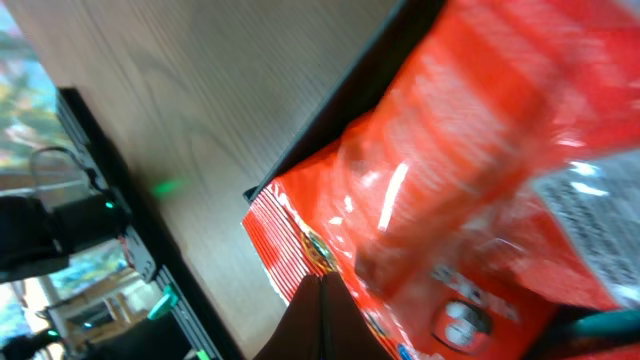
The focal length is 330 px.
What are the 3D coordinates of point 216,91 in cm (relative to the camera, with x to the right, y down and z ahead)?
(-8.4, -7.3, 27.2)

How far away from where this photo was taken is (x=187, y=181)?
342 mm

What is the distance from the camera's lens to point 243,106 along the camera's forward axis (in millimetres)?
257

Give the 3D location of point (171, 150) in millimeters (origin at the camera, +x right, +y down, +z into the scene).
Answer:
(-155, -30, 345)

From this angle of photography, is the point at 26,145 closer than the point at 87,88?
No

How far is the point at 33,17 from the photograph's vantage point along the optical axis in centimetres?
49.8

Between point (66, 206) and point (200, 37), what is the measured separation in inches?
11.01

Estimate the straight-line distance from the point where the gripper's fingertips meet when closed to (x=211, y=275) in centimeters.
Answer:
30.7

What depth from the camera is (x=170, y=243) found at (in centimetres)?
40.9

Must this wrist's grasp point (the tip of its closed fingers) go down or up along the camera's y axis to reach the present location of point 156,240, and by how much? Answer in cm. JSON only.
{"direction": "down", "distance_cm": 4.3}

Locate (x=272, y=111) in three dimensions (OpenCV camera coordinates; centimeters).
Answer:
(-3.3, -4.9, 23.9)

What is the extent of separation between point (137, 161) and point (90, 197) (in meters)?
0.07

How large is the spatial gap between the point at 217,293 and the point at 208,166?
15.5 centimetres

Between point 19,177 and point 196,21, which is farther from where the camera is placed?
point 19,177

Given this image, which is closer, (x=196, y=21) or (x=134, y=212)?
(x=196, y=21)

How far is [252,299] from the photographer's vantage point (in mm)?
326

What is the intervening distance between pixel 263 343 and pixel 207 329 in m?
0.08

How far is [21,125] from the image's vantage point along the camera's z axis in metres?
1.20

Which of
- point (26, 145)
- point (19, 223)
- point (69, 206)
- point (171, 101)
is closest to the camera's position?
point (171, 101)

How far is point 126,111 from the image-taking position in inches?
15.27

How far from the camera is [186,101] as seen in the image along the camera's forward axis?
0.30 meters

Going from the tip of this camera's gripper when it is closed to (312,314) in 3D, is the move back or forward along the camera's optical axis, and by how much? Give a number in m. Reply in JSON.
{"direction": "back", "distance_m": 0.026}

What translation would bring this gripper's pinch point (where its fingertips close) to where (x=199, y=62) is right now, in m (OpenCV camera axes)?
(-0.100, -0.134, 0.181)

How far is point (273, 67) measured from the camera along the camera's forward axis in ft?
0.74

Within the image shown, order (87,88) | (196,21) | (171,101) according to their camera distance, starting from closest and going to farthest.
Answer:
1. (196,21)
2. (171,101)
3. (87,88)

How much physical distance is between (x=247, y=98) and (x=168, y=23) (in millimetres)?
116

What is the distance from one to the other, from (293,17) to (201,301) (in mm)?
336
